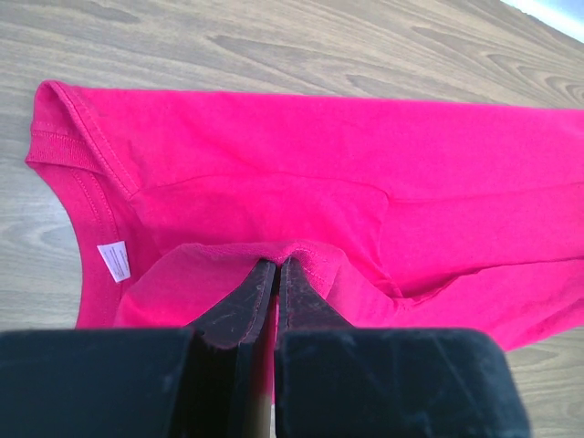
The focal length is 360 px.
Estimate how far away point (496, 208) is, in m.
0.373
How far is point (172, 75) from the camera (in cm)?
26.6
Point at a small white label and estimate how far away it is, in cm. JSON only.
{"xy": [114, 255], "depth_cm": 23.5}
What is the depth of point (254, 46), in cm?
28.8
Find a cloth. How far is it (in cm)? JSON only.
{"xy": [422, 213], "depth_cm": 34.0}
